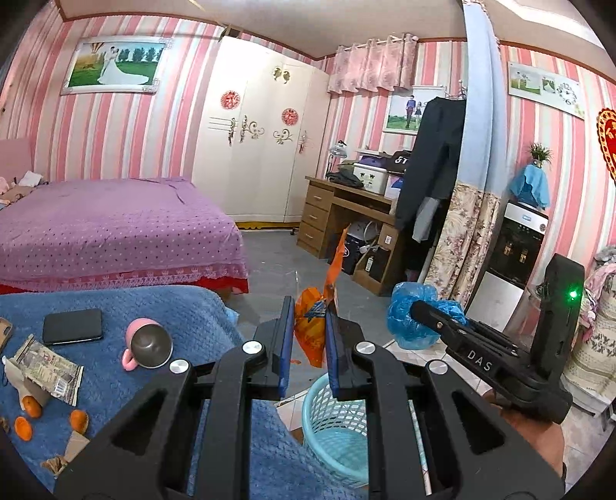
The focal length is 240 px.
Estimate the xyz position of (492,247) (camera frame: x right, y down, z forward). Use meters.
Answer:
(1.222, 0.017, 1.230)

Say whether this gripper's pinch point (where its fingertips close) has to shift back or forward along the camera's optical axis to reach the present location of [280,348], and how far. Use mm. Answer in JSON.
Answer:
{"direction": "back", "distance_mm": 54}

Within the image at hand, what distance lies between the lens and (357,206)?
6.218 feet

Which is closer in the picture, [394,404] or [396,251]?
[394,404]

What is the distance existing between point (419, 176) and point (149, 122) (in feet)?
9.118

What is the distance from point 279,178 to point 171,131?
4.809ft

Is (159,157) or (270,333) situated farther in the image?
(159,157)

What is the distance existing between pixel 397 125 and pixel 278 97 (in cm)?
133.7

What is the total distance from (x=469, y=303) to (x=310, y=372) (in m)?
1.215

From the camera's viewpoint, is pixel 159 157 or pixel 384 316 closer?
pixel 384 316

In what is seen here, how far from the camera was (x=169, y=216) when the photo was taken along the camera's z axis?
103.6cm

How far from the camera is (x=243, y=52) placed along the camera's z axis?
182.8 cm

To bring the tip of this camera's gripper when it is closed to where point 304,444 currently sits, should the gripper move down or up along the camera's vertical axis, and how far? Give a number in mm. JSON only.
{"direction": "down", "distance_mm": 282}

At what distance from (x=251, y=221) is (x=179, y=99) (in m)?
1.782

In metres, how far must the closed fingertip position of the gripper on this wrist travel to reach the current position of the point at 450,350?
0.105

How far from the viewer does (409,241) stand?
1688 millimetres

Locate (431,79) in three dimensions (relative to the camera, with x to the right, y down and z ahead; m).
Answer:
(1.225, -1.646, 1.699)

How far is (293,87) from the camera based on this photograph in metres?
2.345

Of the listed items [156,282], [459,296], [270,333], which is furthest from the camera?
[459,296]

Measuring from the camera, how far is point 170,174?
2.429 m

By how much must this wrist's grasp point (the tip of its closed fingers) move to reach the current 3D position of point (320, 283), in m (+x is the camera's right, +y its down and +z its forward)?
(0.096, 0.262, 1.685)

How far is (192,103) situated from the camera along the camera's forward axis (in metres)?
2.231

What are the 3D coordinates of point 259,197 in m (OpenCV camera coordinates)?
(-0.552, -0.543, 2.646)

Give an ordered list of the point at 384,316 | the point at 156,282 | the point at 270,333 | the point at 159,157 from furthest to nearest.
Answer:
1. the point at 159,157
2. the point at 384,316
3. the point at 156,282
4. the point at 270,333

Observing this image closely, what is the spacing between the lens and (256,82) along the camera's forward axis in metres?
2.079

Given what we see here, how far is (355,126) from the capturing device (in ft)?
8.192

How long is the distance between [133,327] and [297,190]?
276.6 cm
